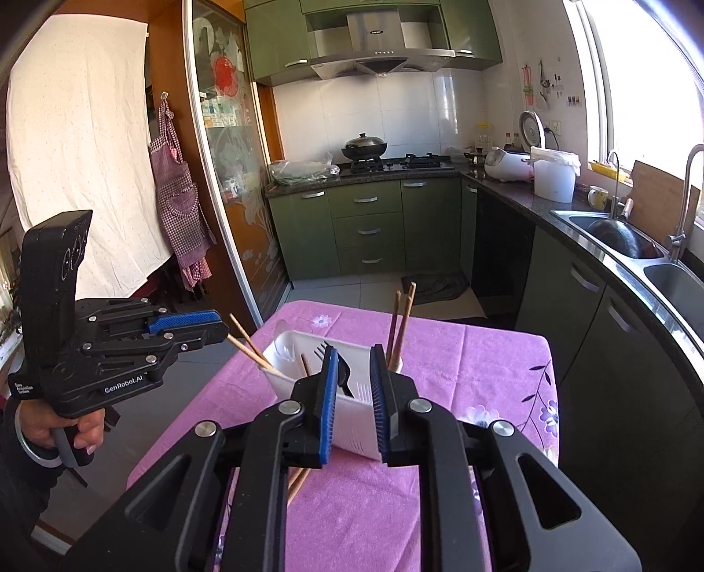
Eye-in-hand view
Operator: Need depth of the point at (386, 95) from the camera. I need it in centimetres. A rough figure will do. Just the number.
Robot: 171
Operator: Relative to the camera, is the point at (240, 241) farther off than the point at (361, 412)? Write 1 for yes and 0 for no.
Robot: 1
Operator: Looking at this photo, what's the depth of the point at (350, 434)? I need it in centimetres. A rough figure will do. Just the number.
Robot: 27
